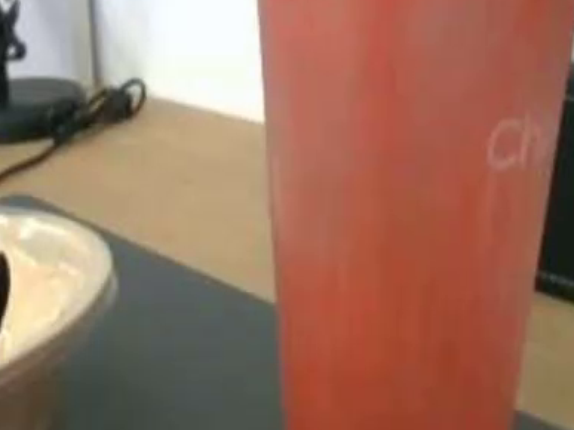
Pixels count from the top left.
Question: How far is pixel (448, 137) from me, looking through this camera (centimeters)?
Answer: 15.0 cm.

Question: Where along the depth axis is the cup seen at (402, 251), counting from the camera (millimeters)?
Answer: 157 mm.

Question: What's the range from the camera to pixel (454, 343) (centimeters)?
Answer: 16.7 cm.

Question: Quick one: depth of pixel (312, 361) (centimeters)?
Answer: 17.6 cm.

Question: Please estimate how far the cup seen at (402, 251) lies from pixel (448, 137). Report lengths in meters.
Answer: 0.021 m.

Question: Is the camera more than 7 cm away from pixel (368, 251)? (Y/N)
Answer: Y.

